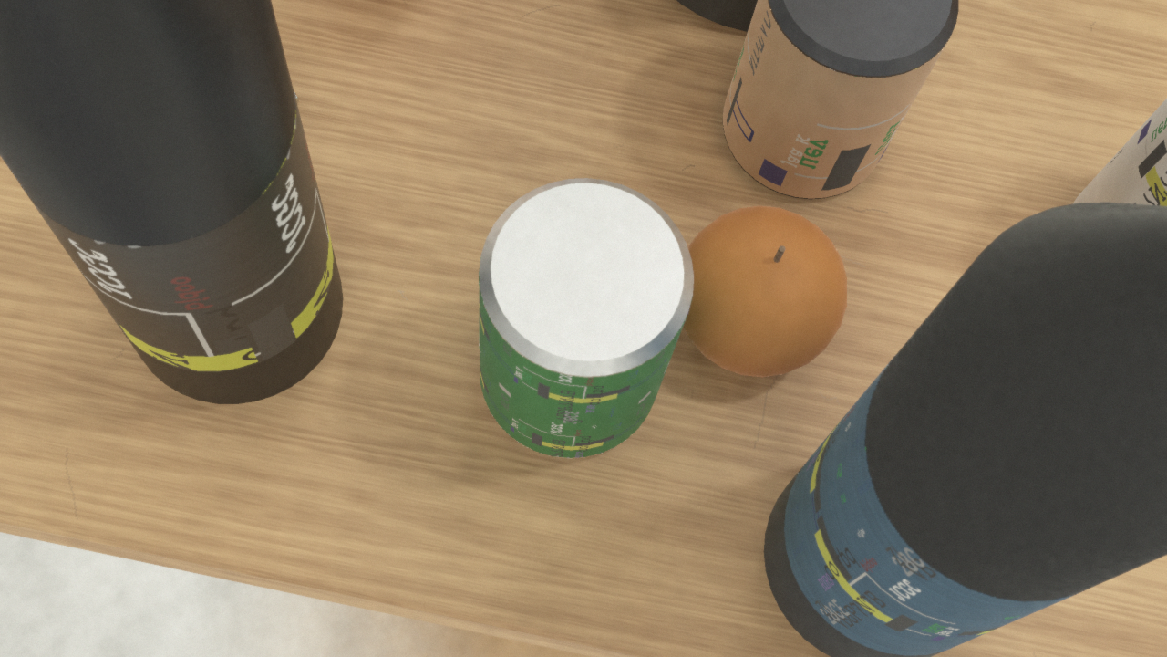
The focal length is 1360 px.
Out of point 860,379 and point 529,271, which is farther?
point 860,379

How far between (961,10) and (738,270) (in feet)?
0.706

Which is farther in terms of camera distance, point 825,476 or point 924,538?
point 825,476

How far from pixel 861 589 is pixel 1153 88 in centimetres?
32.6

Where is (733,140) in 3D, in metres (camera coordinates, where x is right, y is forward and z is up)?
(0.066, 0.596, 0.082)

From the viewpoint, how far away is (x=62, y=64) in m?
0.325

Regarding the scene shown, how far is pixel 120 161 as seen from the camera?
0.359 m

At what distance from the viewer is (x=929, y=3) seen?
0.512 metres

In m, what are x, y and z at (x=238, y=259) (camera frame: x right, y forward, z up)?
(-0.110, 0.435, 0.022)

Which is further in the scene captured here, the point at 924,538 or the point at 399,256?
the point at 399,256

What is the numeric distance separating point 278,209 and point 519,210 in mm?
83

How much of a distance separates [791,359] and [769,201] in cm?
9.8

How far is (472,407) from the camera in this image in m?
0.558

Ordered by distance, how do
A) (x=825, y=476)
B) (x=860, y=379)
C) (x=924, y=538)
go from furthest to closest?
(x=860, y=379) → (x=825, y=476) → (x=924, y=538)

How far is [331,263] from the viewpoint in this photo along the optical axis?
20.73 inches

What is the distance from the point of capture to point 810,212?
0.601 meters

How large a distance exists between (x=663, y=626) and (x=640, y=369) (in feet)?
0.409

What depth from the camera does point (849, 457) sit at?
0.417 metres

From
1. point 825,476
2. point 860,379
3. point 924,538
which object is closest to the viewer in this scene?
point 924,538

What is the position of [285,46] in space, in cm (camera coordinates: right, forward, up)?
(-13.4, 61.2, 12.7)

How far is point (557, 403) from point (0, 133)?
0.682ft

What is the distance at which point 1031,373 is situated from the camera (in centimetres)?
30.7

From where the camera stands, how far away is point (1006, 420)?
0.314 meters
